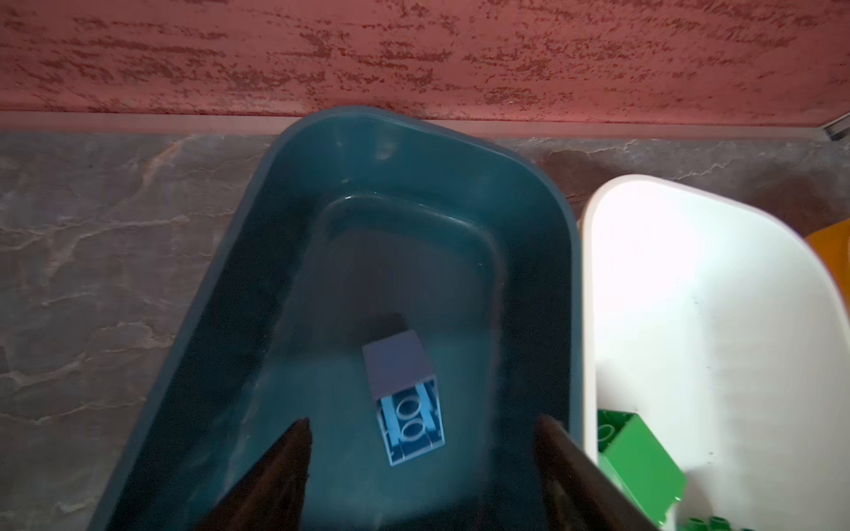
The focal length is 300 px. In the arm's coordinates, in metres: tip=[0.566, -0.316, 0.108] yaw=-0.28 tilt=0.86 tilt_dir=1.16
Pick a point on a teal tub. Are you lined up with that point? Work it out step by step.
Teal tub: pixel (238, 321)
Spot straight below the gripper: (402, 420)
Gap right in the image ≈ -0.079 m
Gap up in the image ≈ 0.041 m
Image right, in the arm's axes = (cos(yaw), sin(yaw)) = (cos(-0.28), sin(-0.28)) = (0.961, -0.276)
Image up, in the arm's axes = (-sin(yaw), cos(yaw)) = (0.276, 0.961)
Move = gap right × image right + gap up × image up = -0.079 × (0.961, -0.276) + 0.041 × (0.276, 0.961) = (-0.065, 0.061) m
New position = tip + move = (0.566, -0.316) + (-0.065, 0.061) = (0.501, -0.255) m
Length of the move = √((-0.065)² + 0.061²) = 0.089 m
Lined up (within 0.02 m)? 0.089 ≥ 0.02, so no
